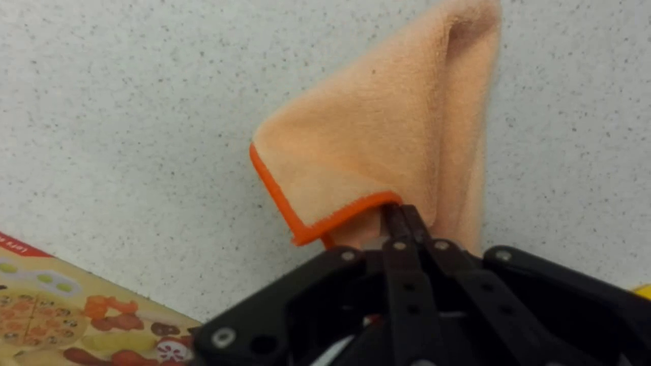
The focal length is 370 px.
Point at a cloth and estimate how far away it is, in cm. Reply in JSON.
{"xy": [372, 143], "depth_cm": 18.8}
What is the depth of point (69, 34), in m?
0.20
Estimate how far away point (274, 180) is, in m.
0.19
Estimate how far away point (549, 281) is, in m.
0.11
